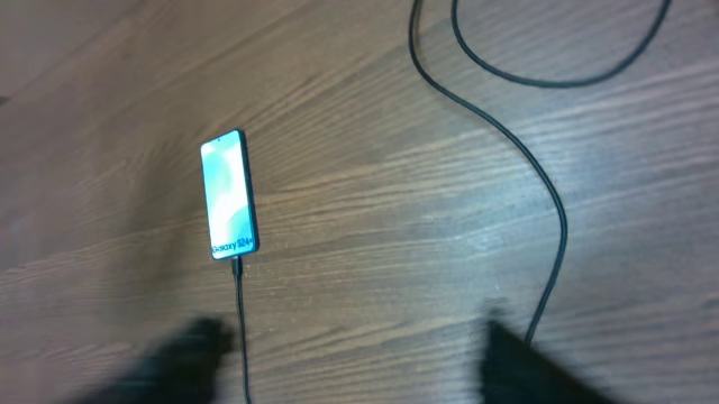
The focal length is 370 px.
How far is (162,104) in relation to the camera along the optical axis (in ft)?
1.809

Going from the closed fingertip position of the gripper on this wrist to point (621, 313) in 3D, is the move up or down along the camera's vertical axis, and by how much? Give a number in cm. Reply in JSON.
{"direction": "down", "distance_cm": 5.2}

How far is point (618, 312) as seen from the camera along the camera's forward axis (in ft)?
0.906

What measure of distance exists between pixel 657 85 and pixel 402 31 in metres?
0.226

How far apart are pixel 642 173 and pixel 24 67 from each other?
1010 mm

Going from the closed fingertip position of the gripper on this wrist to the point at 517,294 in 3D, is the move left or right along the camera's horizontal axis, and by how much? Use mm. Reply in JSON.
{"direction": "right", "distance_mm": 138}

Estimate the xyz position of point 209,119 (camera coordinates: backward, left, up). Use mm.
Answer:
(-500, 202, 111)

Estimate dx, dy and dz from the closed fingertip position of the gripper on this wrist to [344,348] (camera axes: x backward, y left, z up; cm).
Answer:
(-28.6, 1.2, -12.1)

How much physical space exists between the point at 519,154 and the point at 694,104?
0.398 feet

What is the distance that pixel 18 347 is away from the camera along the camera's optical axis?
2.303 feet

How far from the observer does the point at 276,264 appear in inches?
16.89

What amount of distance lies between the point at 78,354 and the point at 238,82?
1.757 ft

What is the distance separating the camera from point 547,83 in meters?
0.309

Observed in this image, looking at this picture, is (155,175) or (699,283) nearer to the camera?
(699,283)

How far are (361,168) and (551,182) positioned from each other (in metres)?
0.180

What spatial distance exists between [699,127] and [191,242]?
54.2cm

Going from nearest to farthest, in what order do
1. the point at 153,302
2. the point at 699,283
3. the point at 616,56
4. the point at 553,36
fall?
the point at 699,283 → the point at 616,56 → the point at 553,36 → the point at 153,302

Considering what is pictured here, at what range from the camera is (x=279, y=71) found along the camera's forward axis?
1.476 ft

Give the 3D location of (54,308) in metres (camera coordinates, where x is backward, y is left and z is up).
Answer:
(-0.653, 0.546, -0.195)

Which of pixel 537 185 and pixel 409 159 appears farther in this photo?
pixel 409 159

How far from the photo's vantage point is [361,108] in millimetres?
393

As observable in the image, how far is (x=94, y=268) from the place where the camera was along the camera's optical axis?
0.603 meters

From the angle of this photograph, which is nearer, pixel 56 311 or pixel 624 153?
pixel 624 153

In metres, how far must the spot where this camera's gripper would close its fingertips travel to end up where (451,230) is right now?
0.260

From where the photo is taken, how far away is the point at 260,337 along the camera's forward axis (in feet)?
1.419

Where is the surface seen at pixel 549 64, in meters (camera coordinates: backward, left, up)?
(-0.311, -0.166, 0.117)

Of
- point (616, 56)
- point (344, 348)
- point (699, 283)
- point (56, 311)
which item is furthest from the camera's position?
point (56, 311)
